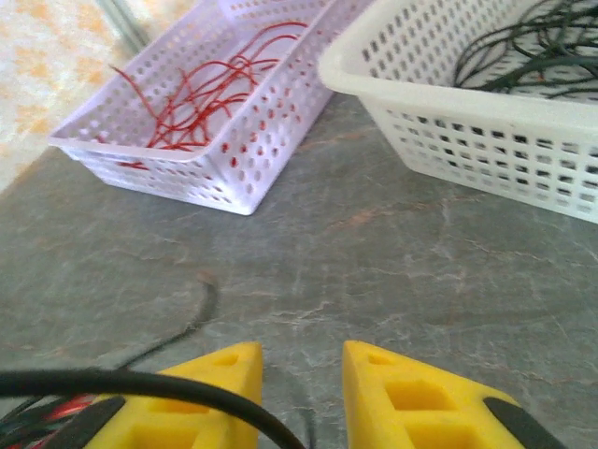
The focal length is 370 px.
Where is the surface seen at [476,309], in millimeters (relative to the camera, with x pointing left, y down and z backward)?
(-99, 50, -207)

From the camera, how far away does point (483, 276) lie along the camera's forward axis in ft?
0.711

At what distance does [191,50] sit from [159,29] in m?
0.276

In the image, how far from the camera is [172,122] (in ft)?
1.553

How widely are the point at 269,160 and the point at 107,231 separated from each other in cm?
19.7

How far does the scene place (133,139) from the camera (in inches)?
18.00

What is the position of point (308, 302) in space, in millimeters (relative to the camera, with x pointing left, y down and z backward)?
(-4, 55, -247)

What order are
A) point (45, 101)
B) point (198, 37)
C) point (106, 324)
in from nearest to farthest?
point (106, 324)
point (198, 37)
point (45, 101)

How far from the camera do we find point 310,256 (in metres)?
0.270

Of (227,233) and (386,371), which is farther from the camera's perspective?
(227,233)

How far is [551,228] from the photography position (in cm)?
22.0

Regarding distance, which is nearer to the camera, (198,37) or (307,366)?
(307,366)

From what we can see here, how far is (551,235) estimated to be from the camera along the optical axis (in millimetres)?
217

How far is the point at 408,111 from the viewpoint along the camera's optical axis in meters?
0.183

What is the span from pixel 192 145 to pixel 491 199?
0.312 m

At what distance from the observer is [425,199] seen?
26.6cm

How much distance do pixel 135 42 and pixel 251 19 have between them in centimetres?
32.9
